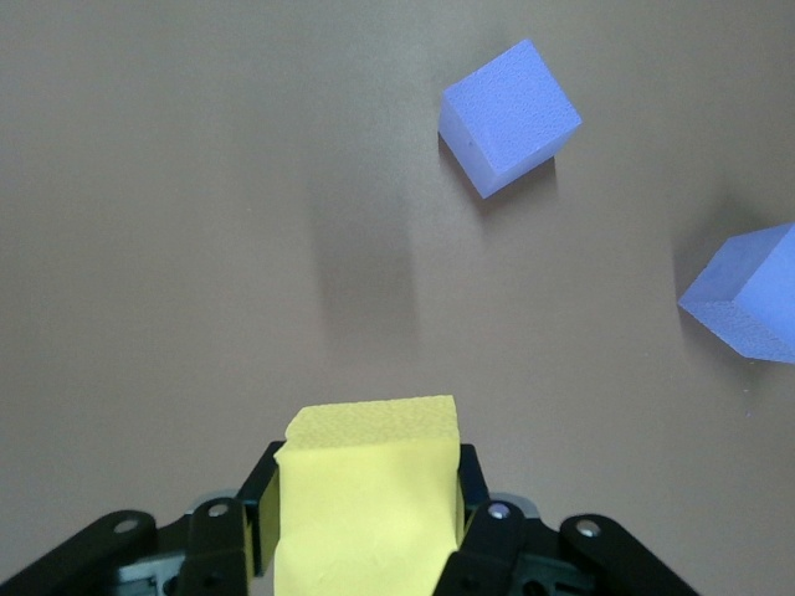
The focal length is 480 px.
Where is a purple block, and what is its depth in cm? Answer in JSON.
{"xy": [740, 297], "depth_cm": 27.6}
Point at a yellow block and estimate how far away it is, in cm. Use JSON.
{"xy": [368, 468], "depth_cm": 14.0}
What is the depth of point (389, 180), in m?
0.344
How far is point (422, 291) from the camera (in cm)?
34.2
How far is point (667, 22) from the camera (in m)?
0.339
